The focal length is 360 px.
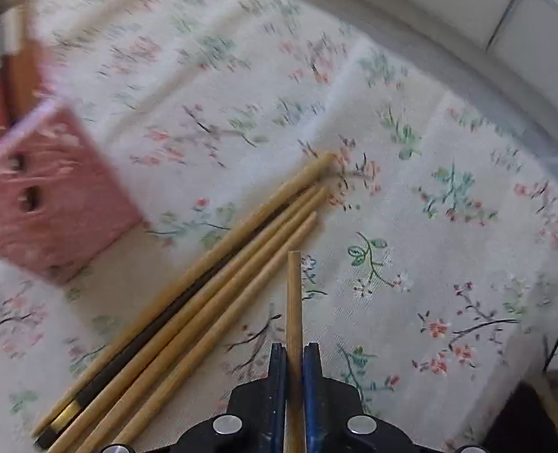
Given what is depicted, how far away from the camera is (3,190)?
0.11 m

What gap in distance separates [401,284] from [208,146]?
0.13 meters

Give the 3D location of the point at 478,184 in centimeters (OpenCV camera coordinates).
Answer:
(12.5, -2.9, 20.1)

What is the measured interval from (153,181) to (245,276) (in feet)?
0.26

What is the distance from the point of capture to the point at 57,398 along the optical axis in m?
0.14

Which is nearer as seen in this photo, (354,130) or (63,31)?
(354,130)

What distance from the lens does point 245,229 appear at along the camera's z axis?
0.598 ft

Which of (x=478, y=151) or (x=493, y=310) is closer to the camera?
(x=493, y=310)

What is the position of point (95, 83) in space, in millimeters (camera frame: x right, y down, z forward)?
(-140, -112, 234)

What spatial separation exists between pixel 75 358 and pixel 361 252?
15.9 cm

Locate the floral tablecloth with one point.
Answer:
(444,248)

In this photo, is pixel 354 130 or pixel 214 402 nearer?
pixel 214 402

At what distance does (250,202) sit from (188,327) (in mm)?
72

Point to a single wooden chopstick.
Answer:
[295, 307]

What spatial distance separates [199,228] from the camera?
0.18 meters

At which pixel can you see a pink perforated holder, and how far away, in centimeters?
(30, 184), 11.9 centimeters

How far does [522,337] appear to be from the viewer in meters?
0.16

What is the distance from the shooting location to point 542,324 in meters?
0.16

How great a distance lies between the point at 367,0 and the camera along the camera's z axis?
0.73 m

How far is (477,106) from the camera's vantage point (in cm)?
59.9
